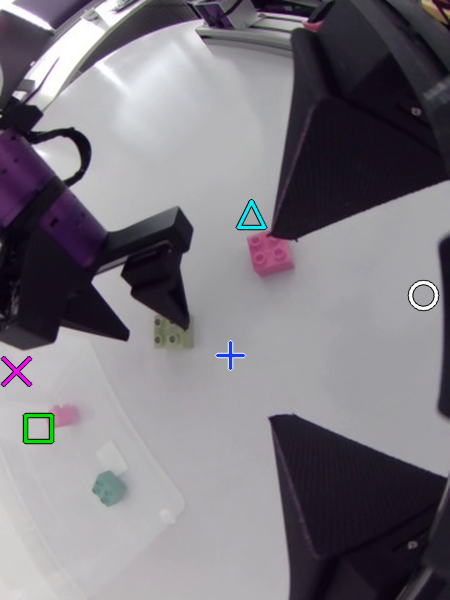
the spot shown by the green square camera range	0.337 m.
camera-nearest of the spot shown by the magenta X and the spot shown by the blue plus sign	The spot shown by the blue plus sign.
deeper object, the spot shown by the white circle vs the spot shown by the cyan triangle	The spot shown by the cyan triangle.
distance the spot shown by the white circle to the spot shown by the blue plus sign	0.172 m.
